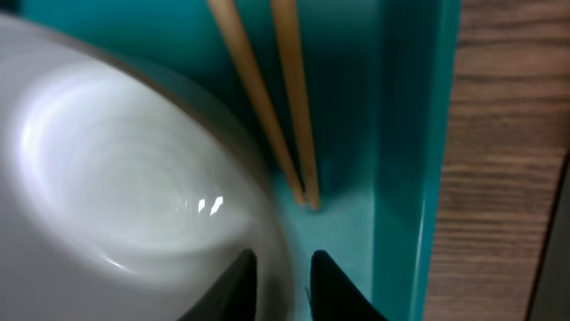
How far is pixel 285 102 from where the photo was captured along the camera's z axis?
0.096 meters

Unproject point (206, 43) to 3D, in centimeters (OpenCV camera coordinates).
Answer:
(-2.4, -3.7, 9.2)

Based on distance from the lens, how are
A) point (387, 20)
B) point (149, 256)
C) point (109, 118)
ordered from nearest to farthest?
point (387, 20) → point (109, 118) → point (149, 256)

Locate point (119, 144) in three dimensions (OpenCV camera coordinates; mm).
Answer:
(-61, -5, 107)

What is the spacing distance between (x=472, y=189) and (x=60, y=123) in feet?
0.500

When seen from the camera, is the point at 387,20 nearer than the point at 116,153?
Yes

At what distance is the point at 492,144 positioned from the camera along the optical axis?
97 millimetres

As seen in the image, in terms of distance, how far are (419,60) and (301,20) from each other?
3.6cm

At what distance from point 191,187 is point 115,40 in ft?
0.187

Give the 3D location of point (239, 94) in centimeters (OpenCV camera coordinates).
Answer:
(-1.5, -2.2, 9.7)

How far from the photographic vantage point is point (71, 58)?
0.094 m

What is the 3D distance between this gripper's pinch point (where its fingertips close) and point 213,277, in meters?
0.041

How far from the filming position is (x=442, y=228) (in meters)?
0.111

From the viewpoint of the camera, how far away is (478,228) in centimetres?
11.0

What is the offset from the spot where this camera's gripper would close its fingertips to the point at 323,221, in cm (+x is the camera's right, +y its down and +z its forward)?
(1.6, -1.1, 1.8)

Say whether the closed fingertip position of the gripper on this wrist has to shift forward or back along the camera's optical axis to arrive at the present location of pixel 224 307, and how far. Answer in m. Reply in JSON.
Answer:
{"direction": "back", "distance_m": 0.036}

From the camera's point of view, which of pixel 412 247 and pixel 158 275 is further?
pixel 158 275

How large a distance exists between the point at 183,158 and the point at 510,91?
112 millimetres

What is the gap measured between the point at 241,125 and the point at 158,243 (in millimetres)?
65

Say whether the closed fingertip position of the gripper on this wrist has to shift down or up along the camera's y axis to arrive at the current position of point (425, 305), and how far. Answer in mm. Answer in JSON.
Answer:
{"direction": "down", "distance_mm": 30}

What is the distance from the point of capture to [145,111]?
0.101 m

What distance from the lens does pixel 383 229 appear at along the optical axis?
10.8 cm

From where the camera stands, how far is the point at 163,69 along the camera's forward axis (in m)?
0.096

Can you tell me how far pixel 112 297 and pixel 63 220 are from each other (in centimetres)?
3.8

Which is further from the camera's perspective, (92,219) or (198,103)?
(92,219)

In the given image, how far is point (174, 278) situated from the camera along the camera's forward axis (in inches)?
4.91

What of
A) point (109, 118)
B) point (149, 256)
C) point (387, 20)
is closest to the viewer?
point (387, 20)
